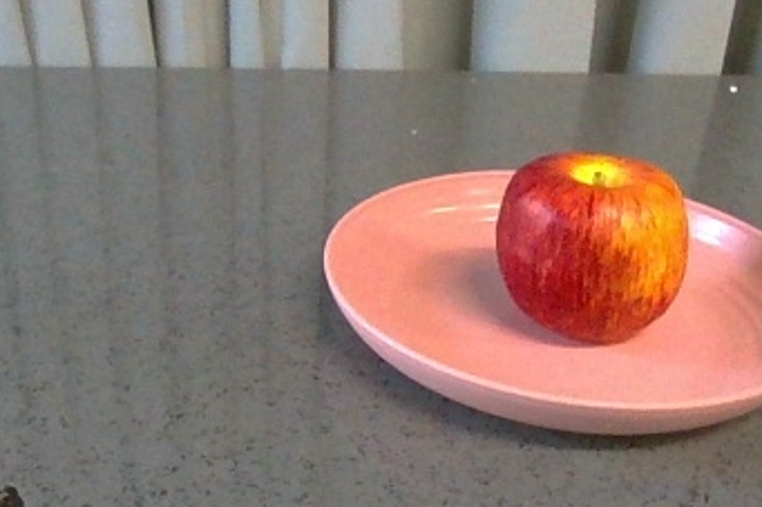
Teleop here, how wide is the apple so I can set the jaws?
About 0.068 m across.
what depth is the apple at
Maybe 0.309 m.
